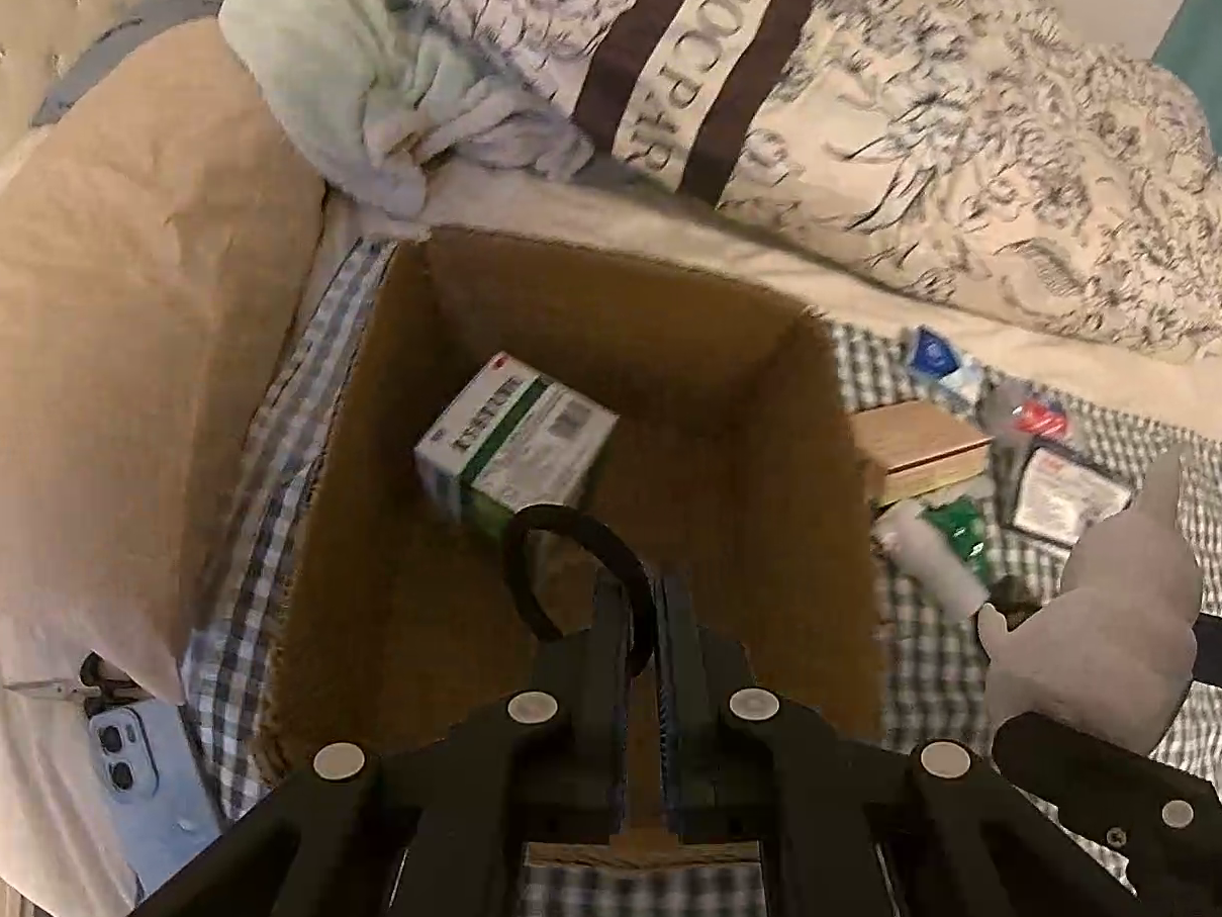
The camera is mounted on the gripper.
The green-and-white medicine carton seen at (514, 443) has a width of 7.9 centimeters.
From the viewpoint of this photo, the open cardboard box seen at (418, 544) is 33.1 centimeters away.
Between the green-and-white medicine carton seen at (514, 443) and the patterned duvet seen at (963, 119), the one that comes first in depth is the green-and-white medicine carton.
